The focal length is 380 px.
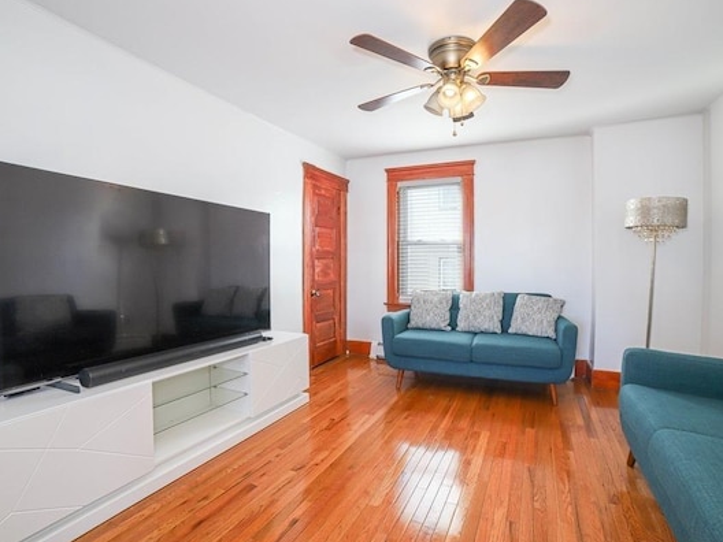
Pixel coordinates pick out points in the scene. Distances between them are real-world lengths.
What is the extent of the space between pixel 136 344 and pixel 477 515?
6.70 feet

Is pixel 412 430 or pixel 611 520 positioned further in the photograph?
pixel 412 430

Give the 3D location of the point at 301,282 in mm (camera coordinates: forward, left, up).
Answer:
(4166, 631, -127)

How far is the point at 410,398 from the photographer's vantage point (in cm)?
337

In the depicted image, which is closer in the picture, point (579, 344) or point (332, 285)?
point (579, 344)

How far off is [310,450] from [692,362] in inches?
91.1

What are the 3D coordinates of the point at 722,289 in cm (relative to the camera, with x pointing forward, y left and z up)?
(293, -295, -15)

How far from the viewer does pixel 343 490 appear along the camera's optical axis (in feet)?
6.69

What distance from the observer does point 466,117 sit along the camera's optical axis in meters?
2.36

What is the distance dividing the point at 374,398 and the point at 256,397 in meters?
1.09

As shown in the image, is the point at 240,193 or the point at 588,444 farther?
the point at 240,193

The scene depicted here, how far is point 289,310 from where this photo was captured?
3.98 metres

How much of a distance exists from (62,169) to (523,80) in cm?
261

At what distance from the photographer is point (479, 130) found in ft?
12.6

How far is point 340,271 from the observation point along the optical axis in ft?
16.1

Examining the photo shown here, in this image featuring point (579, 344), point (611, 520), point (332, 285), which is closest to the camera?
point (611, 520)

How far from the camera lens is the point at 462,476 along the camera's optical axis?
2120 mm

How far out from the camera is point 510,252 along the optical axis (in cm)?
425

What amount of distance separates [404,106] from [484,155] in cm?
156

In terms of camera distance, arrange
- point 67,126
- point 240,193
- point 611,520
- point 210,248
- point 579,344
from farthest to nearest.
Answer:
point 579,344 → point 240,193 → point 210,248 → point 67,126 → point 611,520

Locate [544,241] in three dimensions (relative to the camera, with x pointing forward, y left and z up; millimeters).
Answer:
(4106, -2037, 326)

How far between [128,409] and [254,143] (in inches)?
96.1

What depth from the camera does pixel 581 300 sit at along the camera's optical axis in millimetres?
3969
